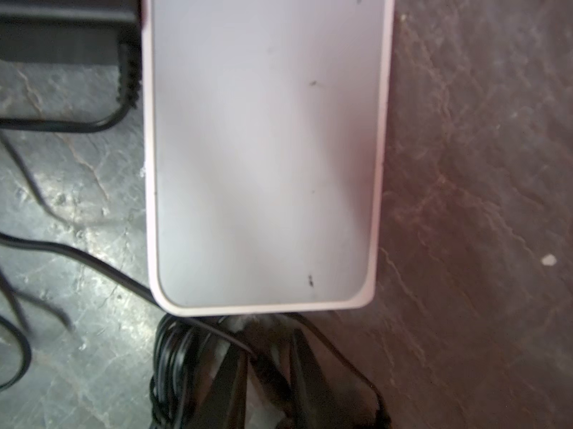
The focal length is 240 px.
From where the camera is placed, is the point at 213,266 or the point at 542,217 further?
the point at 542,217

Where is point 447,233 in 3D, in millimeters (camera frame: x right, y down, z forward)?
(69, 8, 113)

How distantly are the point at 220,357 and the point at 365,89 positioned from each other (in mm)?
104

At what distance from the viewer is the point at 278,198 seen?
2.82 inches

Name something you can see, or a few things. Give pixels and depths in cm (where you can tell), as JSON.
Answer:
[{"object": "white switch", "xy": [264, 156], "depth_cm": 6.9}, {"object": "thin cord", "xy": [208, 326]}]

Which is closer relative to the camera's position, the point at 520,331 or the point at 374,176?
the point at 374,176

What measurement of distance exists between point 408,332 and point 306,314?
0.048 meters

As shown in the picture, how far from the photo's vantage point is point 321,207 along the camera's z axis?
0.245 feet

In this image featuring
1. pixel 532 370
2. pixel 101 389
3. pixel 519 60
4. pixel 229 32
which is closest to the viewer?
pixel 229 32

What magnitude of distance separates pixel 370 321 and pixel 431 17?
4.67 inches

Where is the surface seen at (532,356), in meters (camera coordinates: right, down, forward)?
(0.119, 0.065, 0.132)

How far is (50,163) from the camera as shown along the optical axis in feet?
0.246

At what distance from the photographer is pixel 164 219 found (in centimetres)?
6.5

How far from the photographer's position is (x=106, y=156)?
0.258 feet

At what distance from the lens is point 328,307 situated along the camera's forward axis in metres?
0.080

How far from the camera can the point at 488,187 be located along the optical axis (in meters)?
0.114

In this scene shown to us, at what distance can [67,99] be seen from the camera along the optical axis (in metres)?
0.074

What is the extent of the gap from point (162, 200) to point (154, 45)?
0.124 feet
